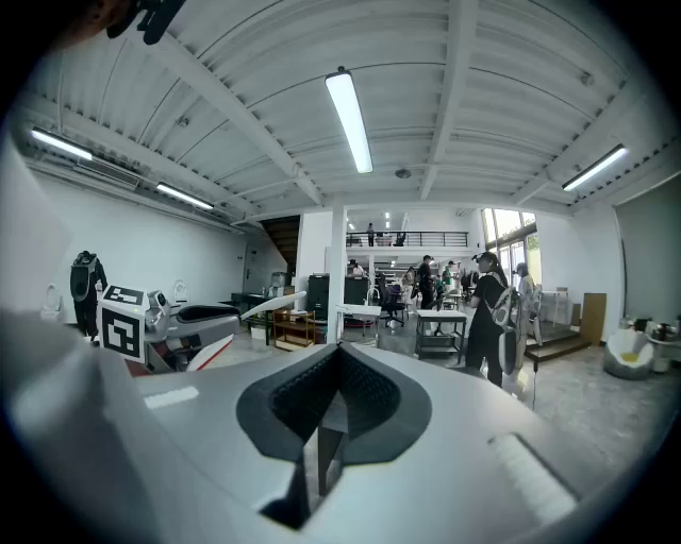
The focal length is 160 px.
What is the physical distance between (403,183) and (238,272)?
5.25m

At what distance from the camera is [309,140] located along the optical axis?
1623 mm

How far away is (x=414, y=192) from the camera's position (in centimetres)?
254.3

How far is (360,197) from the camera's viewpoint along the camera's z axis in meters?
2.79

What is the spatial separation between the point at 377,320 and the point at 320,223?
2657mm

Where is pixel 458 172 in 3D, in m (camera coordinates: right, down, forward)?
(1.743, -1.419, 1.870)

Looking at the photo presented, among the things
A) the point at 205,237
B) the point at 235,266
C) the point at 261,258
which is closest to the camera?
the point at 205,237

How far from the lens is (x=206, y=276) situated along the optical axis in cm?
381.0

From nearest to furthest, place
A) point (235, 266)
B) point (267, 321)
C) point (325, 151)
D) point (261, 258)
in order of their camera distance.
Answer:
point (325, 151), point (267, 321), point (235, 266), point (261, 258)

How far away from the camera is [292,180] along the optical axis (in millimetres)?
2121

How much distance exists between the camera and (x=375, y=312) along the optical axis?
2.43m

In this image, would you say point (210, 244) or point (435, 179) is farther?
point (210, 244)

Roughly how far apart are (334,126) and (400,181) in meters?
1.41

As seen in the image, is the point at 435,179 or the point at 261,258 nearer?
the point at 435,179

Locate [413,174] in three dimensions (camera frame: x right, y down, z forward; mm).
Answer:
(1112, -1430, 2142)

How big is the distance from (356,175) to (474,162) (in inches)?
67.88

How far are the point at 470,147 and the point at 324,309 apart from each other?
3515 millimetres

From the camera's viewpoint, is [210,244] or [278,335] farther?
[210,244]

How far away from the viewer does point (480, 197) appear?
2183 millimetres

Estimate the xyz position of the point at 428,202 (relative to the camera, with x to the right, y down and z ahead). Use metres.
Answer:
(1.514, -1.136, 2.473)

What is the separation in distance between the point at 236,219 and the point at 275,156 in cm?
314.5

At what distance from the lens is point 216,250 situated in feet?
13.28

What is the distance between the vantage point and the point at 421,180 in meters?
2.22
